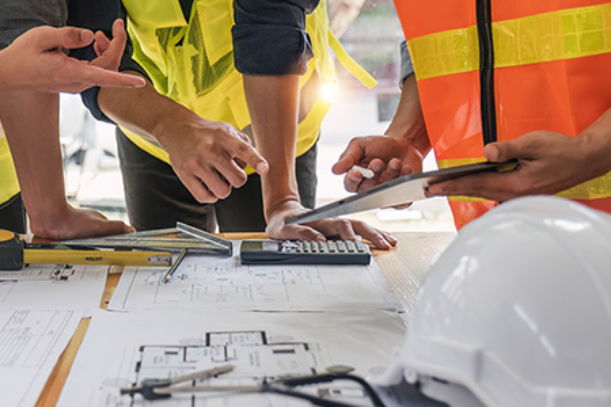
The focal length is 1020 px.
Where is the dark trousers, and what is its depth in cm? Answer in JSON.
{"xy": [179, 205], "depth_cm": 174.2}
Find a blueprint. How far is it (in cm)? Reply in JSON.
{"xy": [253, 288], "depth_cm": 120.9}
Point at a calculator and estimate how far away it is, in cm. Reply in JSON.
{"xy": [304, 253], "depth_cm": 131.7}
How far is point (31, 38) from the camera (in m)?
1.235
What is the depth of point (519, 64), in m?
1.346
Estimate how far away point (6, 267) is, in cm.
126.9
